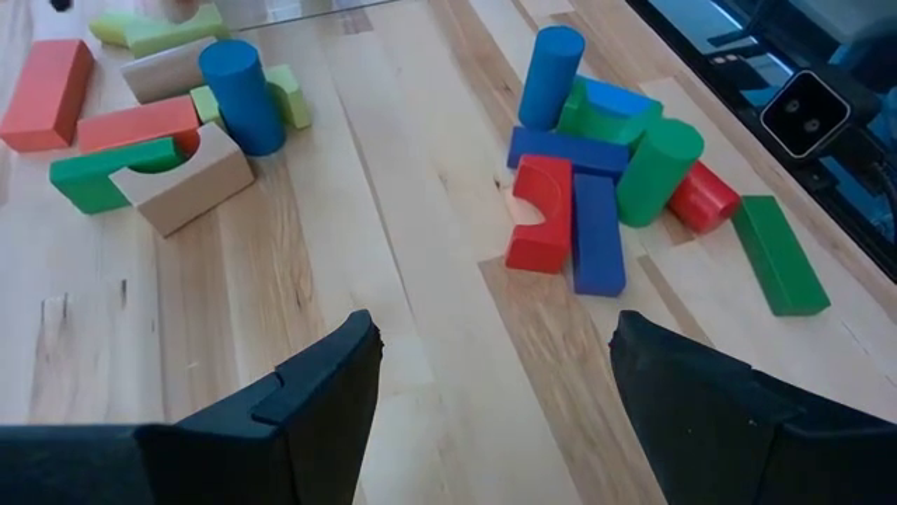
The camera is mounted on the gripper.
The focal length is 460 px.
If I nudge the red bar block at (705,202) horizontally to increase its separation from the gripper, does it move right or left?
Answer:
right
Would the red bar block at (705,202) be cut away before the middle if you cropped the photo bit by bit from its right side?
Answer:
yes
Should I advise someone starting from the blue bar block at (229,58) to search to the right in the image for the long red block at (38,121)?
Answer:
no
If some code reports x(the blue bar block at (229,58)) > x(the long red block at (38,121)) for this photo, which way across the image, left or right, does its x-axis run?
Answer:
right
